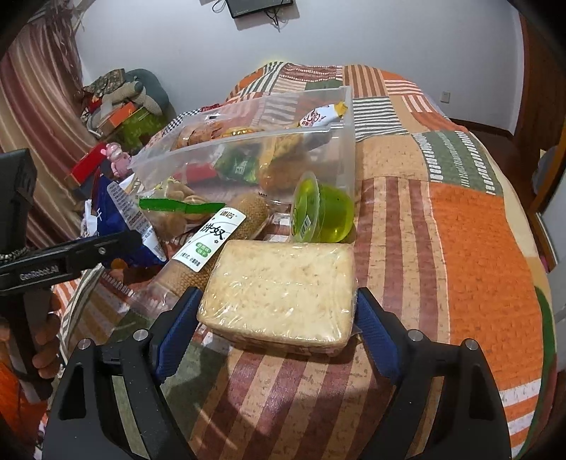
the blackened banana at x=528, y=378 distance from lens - Not in this picture.
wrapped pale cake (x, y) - x=283, y=294
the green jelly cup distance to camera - 5.5 in.
